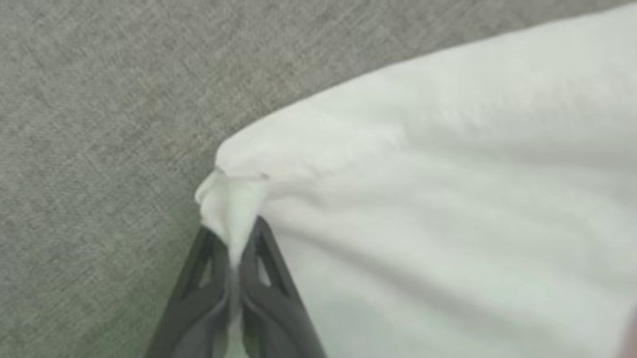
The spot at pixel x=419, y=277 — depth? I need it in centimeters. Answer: It's roughly 10.1 centimeters from the lens.
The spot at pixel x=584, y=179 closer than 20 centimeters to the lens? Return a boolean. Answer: true
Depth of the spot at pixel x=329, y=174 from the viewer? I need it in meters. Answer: About 0.099 meters.
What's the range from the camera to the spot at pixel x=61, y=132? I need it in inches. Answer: That's 3.4 inches.
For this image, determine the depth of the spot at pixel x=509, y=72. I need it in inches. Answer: About 4.1 inches from the camera.
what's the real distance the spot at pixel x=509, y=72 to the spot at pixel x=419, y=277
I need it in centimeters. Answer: Estimated: 4.6 centimeters.
